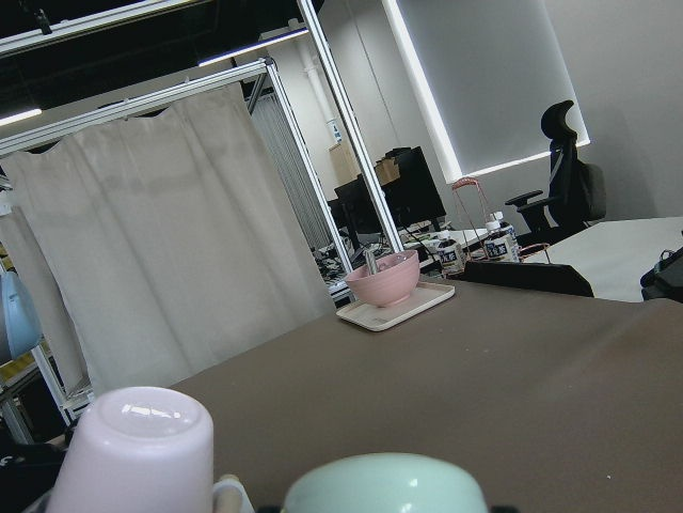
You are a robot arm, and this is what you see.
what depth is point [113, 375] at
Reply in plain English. It's about 5.8 feet away.
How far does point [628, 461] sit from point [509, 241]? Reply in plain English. 2.4 feet
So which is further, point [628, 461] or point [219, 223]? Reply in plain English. It's point [219, 223].
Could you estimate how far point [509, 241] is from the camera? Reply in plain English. Depth: 3.6 feet.
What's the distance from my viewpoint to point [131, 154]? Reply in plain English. 5.9 feet from the camera.
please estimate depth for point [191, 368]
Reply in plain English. I'd say 6.0 feet.
